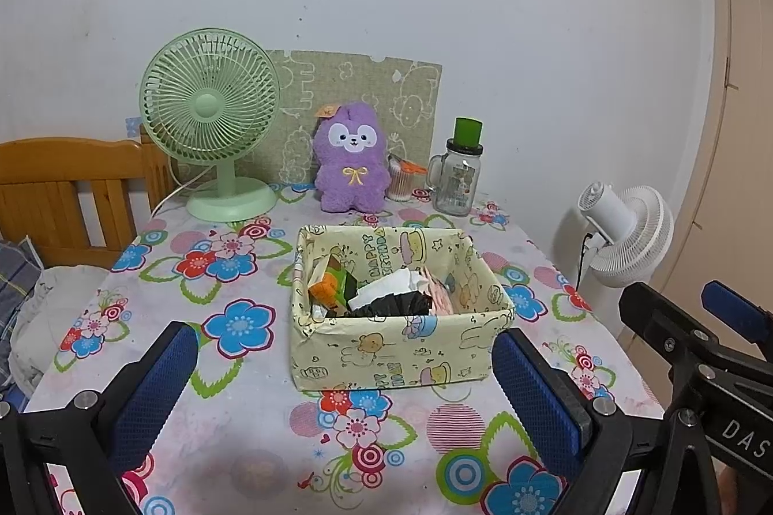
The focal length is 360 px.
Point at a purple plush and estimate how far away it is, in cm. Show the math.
Position in the image: (353, 178)
Endpoints: (318, 159), (384, 156)
Span in pixels = sqrt((384 - 318)^2 + (159 - 156)^2) = 66 px
True span ≈ 12.4 cm
Distance = focal length * true span / span in pixels = 360 * 12.4 / 66 = 67.6 cm
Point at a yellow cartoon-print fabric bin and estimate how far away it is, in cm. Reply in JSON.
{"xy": [420, 350], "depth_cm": 28.5}
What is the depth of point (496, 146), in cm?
76.9
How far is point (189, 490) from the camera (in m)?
0.202
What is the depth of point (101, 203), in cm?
71.4
